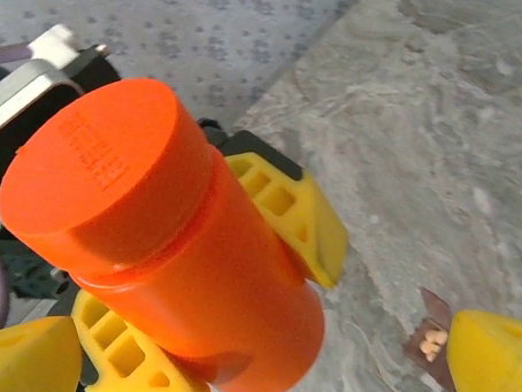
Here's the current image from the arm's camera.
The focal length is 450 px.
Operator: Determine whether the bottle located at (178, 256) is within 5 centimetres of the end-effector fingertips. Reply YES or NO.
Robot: YES
